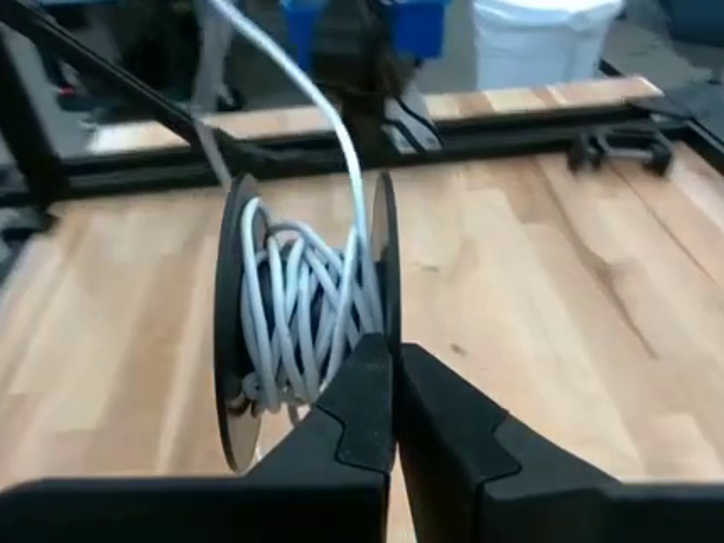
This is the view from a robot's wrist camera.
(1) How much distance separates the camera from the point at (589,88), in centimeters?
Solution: 73.3cm
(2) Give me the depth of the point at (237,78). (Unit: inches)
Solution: 103.3in
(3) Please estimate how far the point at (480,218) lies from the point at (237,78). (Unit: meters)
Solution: 2.374m
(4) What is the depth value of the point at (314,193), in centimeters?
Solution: 59.1cm
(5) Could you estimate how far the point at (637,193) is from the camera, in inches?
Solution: 22.0in
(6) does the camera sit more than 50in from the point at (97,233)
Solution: no
